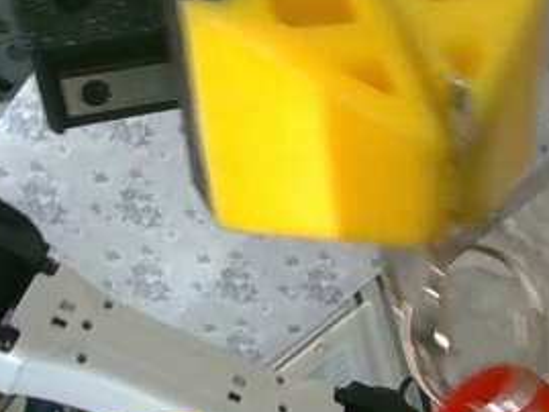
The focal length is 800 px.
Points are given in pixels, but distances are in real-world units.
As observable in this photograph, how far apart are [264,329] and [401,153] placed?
0.780 metres

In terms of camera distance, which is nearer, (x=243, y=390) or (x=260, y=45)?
(x=260, y=45)

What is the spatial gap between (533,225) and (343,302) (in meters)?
0.231

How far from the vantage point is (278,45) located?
9.2 cm

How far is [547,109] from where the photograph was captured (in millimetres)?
742

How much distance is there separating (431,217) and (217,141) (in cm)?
3.0

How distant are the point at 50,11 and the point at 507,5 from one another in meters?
0.088

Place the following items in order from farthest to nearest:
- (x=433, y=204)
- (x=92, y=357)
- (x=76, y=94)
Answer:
(x=92, y=357) → (x=76, y=94) → (x=433, y=204)

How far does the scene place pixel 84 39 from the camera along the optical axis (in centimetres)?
15.6

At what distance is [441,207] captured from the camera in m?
0.090

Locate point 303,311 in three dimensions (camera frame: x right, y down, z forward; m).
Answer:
(0.032, 0.109, 0.846)

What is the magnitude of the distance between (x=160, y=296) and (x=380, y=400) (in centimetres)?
37.6

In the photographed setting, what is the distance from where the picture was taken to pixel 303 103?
9.2 cm

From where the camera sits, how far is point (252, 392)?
18.62 inches

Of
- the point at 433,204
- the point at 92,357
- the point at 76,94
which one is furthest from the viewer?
the point at 92,357

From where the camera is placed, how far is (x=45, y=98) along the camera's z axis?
16.4 centimetres

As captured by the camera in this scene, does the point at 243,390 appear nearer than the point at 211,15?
No

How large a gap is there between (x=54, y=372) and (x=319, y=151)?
1.238ft

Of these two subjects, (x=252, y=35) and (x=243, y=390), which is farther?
(x=243, y=390)

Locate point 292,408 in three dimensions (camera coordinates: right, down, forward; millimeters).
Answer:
(12, 118, 477)

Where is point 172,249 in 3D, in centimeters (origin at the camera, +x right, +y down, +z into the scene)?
(-9.7, 4.1, 80.0)

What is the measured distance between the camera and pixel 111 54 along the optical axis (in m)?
0.161

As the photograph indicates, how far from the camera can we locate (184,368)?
46.5 cm
